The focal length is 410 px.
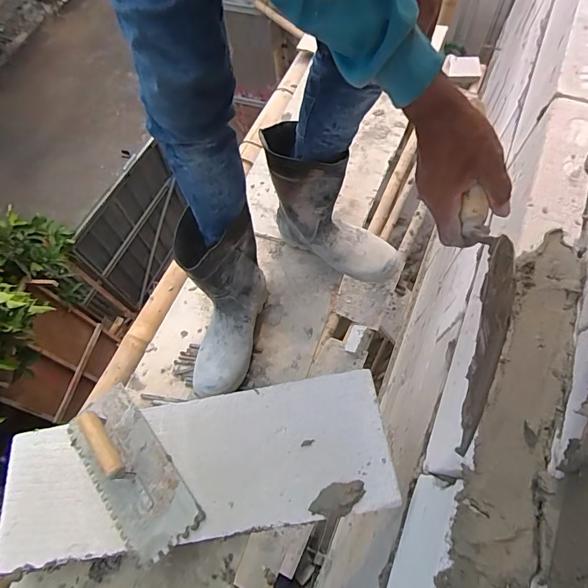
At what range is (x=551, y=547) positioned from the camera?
37.6 cm

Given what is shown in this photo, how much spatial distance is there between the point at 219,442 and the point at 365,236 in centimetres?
45.7

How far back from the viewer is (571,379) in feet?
1.50

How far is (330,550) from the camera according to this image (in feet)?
4.24

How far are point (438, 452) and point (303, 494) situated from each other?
0.20m

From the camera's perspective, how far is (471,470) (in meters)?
0.44

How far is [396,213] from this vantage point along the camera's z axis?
9.274 feet

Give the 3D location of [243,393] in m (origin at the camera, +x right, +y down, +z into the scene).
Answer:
(-0.081, 0.161, 0.656)

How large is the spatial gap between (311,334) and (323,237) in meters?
0.18

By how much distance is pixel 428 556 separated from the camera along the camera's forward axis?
17.35 inches

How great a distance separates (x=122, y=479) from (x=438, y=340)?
655mm

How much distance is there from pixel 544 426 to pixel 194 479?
0.47 meters

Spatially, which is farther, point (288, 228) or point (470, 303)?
point (288, 228)

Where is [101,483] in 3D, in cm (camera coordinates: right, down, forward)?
(-28.9, 28.4, 61.2)

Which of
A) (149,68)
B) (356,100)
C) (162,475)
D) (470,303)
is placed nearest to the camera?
(149,68)

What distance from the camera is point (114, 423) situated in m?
0.65

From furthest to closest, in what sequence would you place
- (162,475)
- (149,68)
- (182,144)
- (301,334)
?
(301,334) > (162,475) > (182,144) > (149,68)

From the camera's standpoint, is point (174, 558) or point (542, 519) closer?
point (542, 519)

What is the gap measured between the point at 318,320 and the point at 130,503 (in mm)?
422

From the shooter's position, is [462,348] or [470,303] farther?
[470,303]

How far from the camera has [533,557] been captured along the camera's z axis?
0.40m

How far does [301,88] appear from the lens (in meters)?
1.13

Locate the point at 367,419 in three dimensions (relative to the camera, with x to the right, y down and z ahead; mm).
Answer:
(110, 189, 612)
